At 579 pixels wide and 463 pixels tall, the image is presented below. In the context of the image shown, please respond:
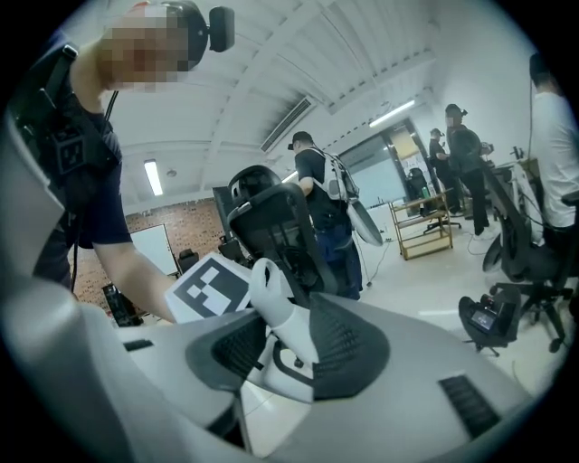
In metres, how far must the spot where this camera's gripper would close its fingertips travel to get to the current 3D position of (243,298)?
0.040

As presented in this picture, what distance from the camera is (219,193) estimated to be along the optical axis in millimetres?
1616

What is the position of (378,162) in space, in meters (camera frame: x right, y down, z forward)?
(2.624, -1.972, 3.327)

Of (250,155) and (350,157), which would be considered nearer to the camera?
(250,155)

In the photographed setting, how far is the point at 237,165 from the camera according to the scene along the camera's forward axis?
10.643ft

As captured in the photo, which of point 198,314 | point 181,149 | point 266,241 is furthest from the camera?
point 181,149

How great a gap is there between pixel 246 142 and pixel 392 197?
409.9cm

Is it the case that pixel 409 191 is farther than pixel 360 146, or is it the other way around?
pixel 360 146

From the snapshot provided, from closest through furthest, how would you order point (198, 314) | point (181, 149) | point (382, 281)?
point (198, 314), point (382, 281), point (181, 149)

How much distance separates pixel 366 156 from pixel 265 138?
2982 mm

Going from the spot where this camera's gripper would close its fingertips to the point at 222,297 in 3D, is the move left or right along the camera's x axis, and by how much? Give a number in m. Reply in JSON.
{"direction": "left", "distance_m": 0.055}

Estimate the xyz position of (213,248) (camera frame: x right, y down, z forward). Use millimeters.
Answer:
(-2000, 490, 3331)

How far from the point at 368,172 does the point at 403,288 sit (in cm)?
373.3

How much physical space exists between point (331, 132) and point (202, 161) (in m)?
3.317

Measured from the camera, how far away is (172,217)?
2.821 meters

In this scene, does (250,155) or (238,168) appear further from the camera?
(238,168)

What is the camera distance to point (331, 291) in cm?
61.9

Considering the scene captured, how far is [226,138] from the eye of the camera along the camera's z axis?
2226 millimetres

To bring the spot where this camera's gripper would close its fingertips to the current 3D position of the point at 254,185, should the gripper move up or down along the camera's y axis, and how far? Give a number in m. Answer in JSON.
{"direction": "up", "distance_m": 0.267}

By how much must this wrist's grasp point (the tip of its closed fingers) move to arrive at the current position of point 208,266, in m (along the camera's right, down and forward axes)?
(-0.076, -0.015, 0.021)

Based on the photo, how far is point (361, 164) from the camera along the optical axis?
3.684 m

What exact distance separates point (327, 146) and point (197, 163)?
3677 millimetres

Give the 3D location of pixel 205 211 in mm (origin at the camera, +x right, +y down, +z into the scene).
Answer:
(-2289, -515, 3423)

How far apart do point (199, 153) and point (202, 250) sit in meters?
2.288

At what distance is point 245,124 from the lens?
2.062m

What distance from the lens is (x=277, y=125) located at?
2.373 m

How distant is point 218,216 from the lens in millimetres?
3624
